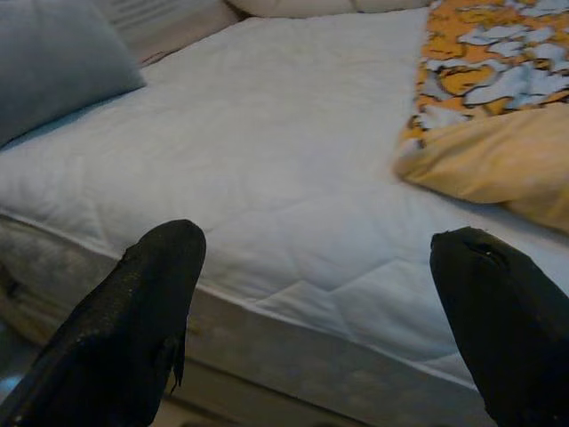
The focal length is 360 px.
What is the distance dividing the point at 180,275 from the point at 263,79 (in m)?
0.80

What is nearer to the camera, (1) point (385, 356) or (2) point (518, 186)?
(2) point (518, 186)

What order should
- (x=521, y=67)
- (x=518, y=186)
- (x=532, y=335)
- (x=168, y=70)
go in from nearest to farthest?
(x=532, y=335)
(x=518, y=186)
(x=521, y=67)
(x=168, y=70)

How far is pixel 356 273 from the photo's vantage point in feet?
1.34

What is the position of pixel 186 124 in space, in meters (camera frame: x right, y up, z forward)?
(-0.187, 0.167, 0.670)

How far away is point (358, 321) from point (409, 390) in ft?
0.40

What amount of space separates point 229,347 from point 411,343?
284 millimetres

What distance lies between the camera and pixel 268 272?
442 mm

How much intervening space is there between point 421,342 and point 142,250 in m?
0.38

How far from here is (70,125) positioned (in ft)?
2.35

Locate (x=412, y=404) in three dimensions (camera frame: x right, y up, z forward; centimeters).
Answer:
(16.0, -24.3, 46.0)

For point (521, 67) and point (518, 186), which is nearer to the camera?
point (518, 186)

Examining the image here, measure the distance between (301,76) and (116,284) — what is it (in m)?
0.80

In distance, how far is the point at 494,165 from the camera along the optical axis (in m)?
0.38

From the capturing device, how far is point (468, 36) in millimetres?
853

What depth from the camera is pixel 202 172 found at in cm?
54.2

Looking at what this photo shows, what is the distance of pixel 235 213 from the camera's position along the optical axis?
1.563ft

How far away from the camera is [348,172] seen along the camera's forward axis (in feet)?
1.62

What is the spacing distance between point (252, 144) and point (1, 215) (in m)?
0.44

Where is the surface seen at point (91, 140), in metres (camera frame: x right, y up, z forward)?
(-0.357, 0.135, 0.655)

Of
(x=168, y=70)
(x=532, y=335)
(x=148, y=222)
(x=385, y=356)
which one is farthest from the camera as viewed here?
(x=168, y=70)

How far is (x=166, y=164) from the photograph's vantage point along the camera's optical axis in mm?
569
